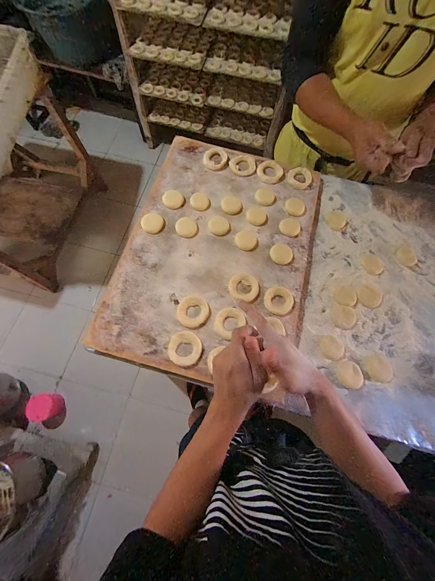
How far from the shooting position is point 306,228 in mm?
605

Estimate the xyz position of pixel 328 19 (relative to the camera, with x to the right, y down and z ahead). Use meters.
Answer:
(0.445, -1.087, 0.959)

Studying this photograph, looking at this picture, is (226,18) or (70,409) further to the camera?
(70,409)

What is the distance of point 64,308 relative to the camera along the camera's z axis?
1479 mm

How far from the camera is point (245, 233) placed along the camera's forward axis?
1.946 ft

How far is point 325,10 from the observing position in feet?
3.107

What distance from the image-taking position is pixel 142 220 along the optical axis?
58.8 cm

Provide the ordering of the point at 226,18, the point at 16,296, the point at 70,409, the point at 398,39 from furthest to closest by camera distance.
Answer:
the point at 16,296 → the point at 70,409 → the point at 226,18 → the point at 398,39

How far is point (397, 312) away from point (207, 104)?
61.87 inches

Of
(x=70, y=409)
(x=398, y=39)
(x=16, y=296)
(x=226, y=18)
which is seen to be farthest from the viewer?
(x=16, y=296)

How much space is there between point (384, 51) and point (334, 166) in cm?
26.5

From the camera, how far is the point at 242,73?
1.257 m

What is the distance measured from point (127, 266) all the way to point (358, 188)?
0.656 metres

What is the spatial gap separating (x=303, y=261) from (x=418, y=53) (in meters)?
0.481

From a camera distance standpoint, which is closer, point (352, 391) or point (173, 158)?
point (352, 391)

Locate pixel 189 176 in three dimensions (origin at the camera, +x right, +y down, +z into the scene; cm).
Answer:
(-7.5, -30.7, 64.3)

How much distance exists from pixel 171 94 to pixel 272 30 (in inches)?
25.09

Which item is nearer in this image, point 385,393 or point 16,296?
point 385,393

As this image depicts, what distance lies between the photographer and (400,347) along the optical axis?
0.551 meters

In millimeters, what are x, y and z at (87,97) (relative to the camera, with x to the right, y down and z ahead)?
(-1007, -1493, 1853)

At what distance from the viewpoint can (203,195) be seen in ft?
2.021

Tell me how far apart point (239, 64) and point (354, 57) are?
100.1cm

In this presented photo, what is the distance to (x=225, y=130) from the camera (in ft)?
5.320
